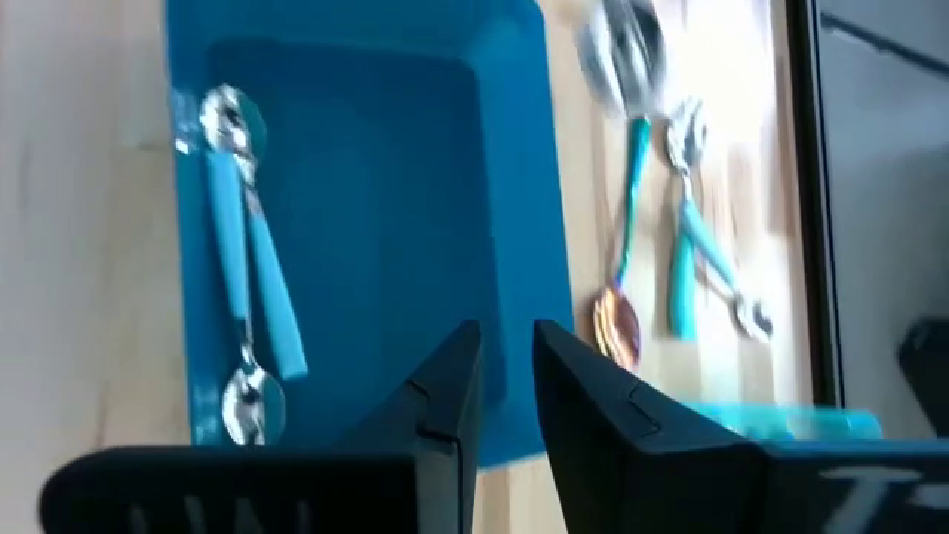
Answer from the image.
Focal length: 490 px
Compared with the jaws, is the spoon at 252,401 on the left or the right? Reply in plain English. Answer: Relative to the gripper, the spoon at 252,401 is on the left.
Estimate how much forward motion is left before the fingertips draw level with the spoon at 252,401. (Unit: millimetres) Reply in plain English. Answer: Projected onto the approach axis, the distance from the fingertips to the spoon at 252,401 comes to 110 mm.
